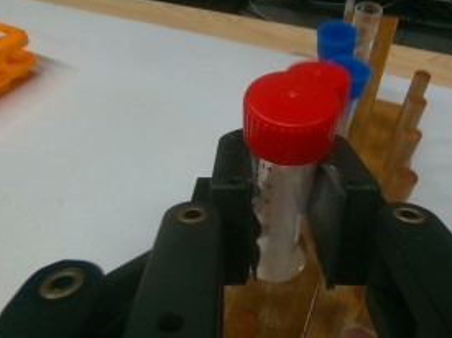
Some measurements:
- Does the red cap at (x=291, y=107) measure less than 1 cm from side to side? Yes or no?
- no
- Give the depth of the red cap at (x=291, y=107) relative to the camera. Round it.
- 8 cm
